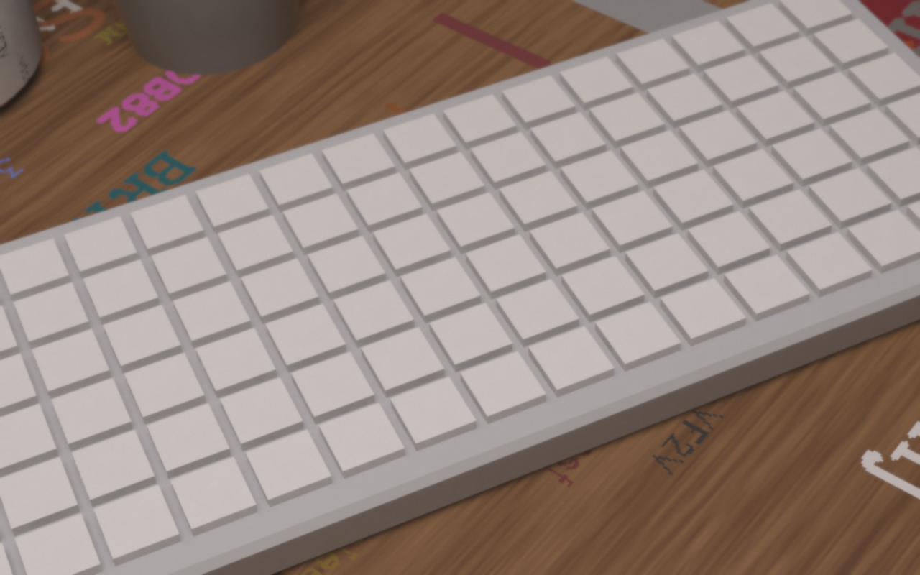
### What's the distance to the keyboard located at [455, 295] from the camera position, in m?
0.45 meters.

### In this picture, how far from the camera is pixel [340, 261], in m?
0.46 meters.

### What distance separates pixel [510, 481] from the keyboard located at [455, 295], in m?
0.05 meters.

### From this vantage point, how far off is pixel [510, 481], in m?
0.43 meters.

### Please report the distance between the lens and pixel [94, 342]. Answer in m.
0.45 meters.

